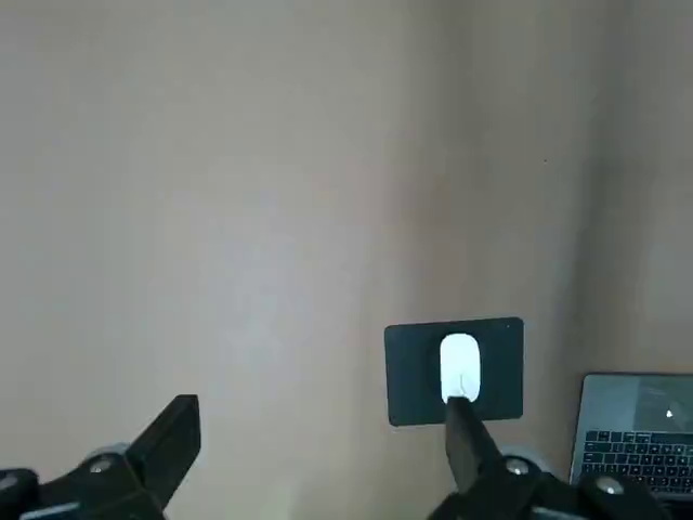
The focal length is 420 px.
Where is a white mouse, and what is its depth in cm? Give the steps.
Position in the image: (460, 358)
Edges: (441, 368), (480, 367)
Apparent size = √((480 − 441)² + (368 − 367)²) = 39 px
Real size ≈ 5.7 cm
Distance = focal length × real size ÷ apparent size = 420 × 5.7 ÷ 39 = 61.4 cm
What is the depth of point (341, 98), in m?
0.573
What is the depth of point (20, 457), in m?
0.660
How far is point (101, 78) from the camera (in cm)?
56.9
